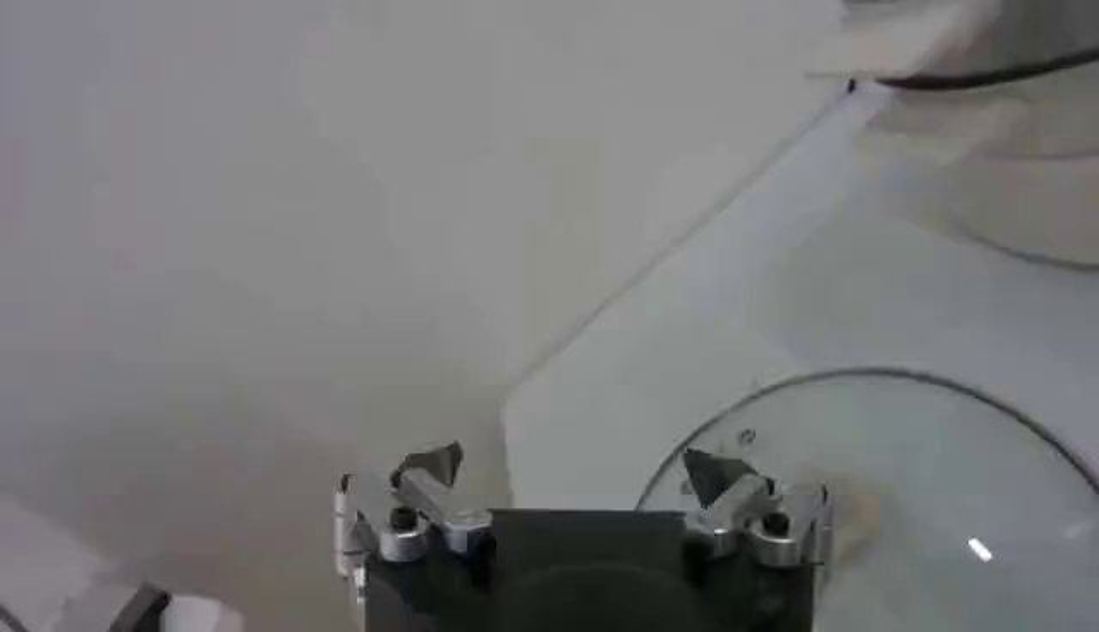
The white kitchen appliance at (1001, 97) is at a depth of 26.8 cm.
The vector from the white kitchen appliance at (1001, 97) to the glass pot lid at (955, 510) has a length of 20.6 cm.
